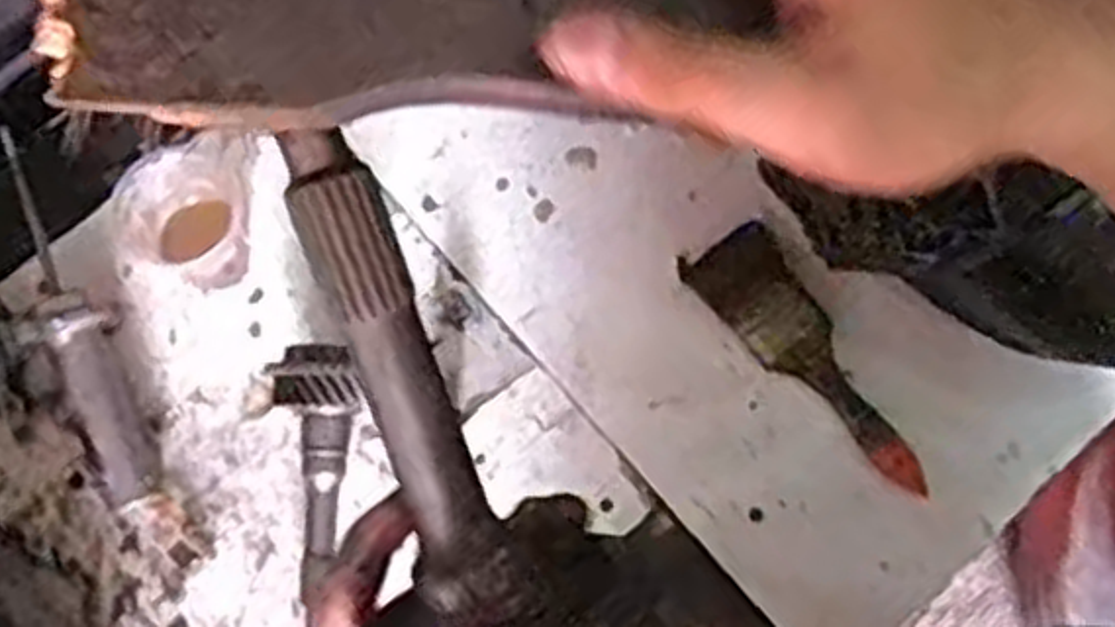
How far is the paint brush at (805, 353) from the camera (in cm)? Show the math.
Opposite edges: (703, 252), (928, 490)
True size across the line of sight ≈ 19.0 cm
Apparent size = √((928 − 703)² + (490 − 252)²) = 328 px
Focal length ≈ 1320 px
Distance from the camera = focal length × true size / apparent size = 1320 × 19.0 / 328 = 76.5 cm
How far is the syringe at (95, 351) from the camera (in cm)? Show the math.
Opposite edges: (0, 129), (182, 567)
True size across the line of sight ≈ 27.0 cm
Apparent size = √((182 − 0)² + (567 − 129)²) = 474 px
Distance from the camera = focal length × true size / apparent size = 1320 × 27.0 / 474 = 75.2 cm
